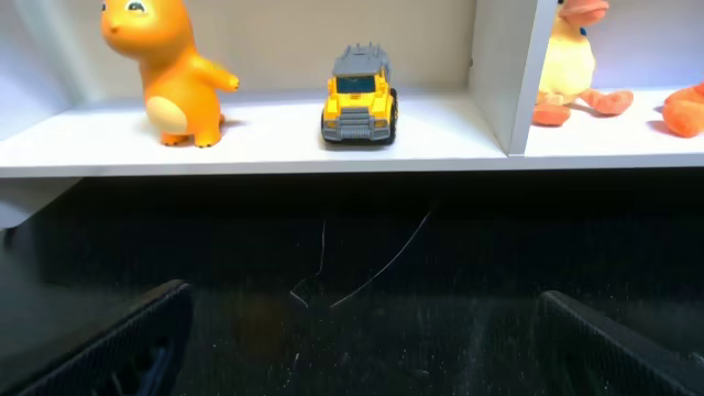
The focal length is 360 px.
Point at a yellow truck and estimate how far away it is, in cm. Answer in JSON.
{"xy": [360, 111], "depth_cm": 28.6}
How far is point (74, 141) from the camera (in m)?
0.384
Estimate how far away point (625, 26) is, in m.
0.372
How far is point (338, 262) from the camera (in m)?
0.328
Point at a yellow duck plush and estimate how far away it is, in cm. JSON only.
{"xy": [570, 62], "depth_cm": 32.2}
